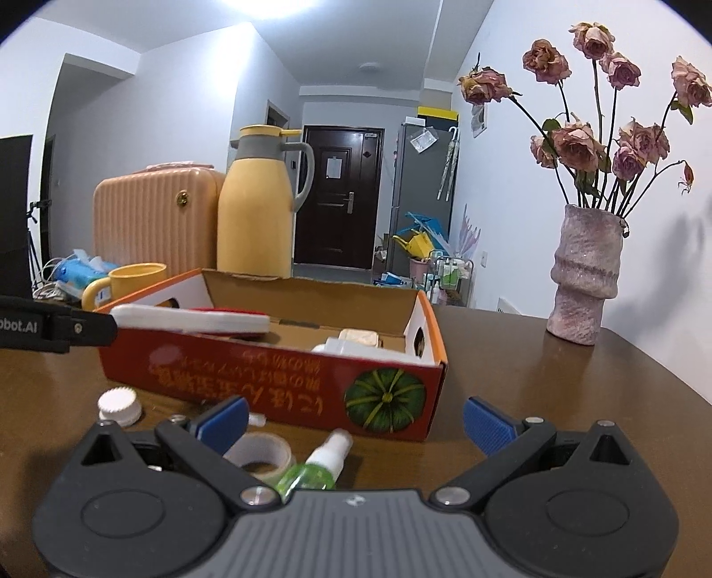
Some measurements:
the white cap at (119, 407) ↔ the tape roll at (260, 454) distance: 0.129m
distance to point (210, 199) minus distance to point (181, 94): -1.685m
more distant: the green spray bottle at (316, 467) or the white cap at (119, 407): the white cap
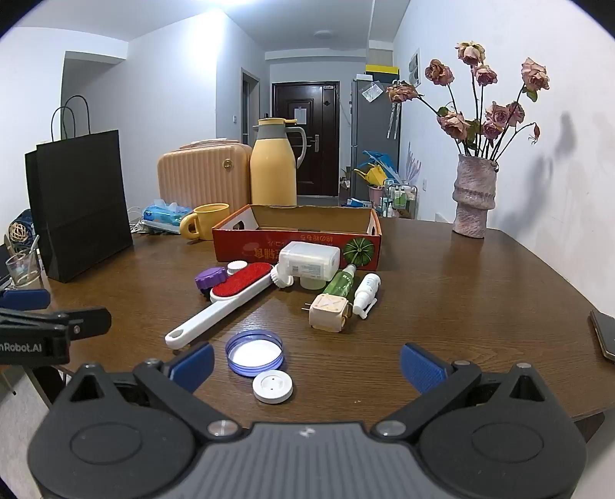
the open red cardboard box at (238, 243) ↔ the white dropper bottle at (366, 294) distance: 0.272m
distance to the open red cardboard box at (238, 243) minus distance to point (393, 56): -2.269m
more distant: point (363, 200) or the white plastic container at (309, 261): point (363, 200)
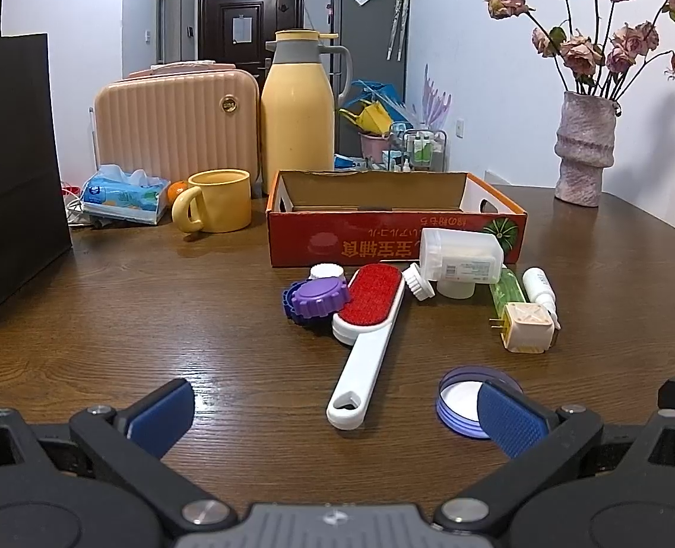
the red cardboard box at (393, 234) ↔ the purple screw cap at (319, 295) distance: 0.170m
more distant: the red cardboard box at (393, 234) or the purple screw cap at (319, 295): the red cardboard box
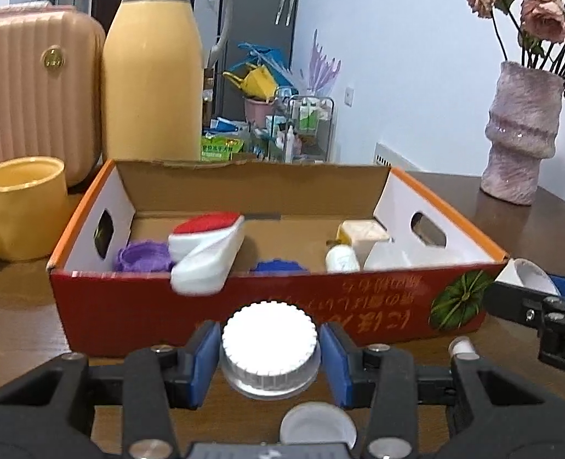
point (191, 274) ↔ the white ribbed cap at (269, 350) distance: 0.061m
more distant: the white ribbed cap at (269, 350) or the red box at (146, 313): the red box
